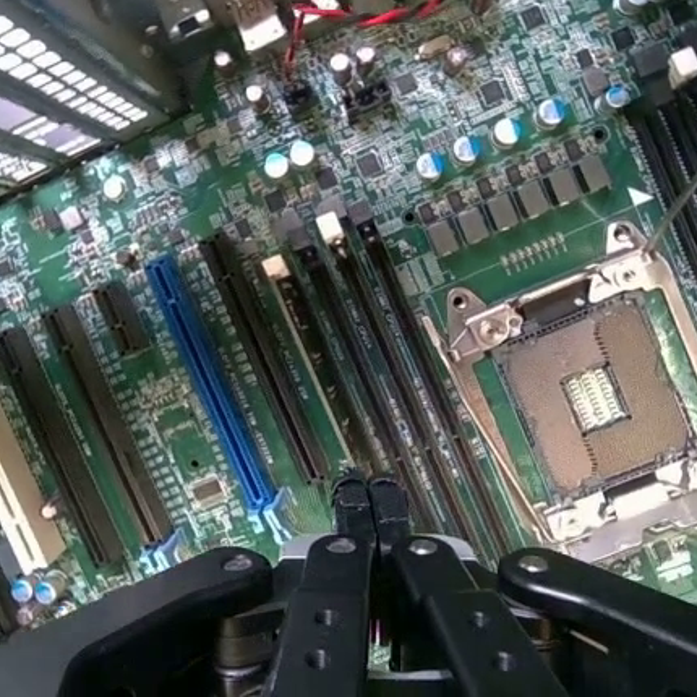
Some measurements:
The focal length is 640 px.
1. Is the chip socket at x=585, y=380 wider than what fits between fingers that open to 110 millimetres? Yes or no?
No
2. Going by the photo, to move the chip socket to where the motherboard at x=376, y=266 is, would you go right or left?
Left
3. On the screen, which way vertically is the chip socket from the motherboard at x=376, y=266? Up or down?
Down
